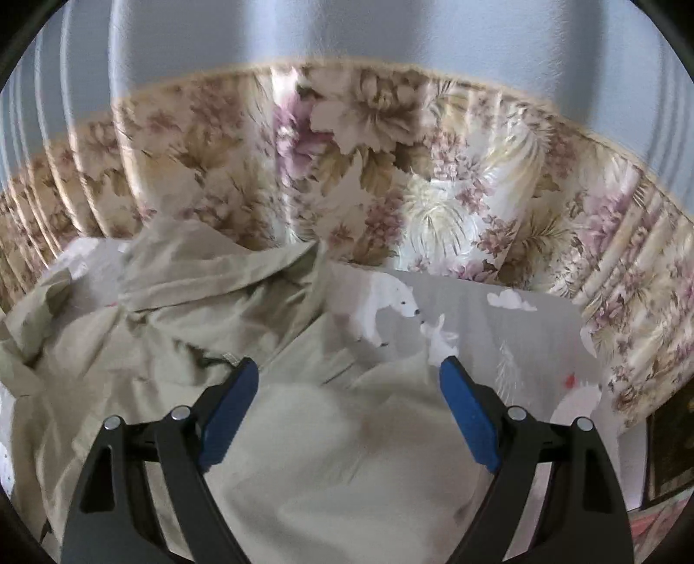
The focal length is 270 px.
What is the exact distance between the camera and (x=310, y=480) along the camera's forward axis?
11.6 centimetres

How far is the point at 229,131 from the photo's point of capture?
1.074 feet

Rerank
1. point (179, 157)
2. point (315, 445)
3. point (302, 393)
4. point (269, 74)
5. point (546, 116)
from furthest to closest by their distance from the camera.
point (179, 157), point (269, 74), point (546, 116), point (302, 393), point (315, 445)

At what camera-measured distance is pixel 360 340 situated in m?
0.257

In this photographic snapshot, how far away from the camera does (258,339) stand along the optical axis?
0.219 meters

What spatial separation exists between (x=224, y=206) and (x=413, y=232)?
12.59 inches

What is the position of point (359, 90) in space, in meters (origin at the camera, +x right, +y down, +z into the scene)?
(0.014, -0.229, 0.252)

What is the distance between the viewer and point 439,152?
31.0cm

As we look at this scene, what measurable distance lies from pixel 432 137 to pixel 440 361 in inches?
10.94

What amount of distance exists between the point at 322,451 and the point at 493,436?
101mm

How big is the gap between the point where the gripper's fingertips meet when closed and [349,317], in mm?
147

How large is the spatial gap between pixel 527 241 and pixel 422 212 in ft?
0.725

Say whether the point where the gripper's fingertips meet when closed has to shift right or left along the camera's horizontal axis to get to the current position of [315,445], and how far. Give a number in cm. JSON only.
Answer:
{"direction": "left", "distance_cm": 1.9}

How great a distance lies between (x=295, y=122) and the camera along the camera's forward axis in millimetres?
260

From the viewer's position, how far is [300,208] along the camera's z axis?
34.9cm

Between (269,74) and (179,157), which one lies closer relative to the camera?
(269,74)

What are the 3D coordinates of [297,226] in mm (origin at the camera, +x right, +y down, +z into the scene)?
(-71, -84, 371)

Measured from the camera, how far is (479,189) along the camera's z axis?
0.288 meters

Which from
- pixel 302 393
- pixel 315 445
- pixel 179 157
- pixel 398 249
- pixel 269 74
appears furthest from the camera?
pixel 398 249

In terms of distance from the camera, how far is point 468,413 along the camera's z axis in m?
0.080

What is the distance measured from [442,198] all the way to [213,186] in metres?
0.351

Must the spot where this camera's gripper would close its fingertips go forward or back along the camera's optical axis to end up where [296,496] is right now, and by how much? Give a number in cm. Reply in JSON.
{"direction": "back", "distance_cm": 2.1}

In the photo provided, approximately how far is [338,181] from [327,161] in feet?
0.117

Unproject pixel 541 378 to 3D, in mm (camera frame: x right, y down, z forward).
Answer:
(210, 102, 220)

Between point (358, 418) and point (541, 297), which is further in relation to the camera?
point (541, 297)

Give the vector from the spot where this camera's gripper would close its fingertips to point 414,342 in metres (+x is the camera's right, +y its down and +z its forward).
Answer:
(0.066, 0.021, 0.127)

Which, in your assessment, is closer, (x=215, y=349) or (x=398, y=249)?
(x=215, y=349)
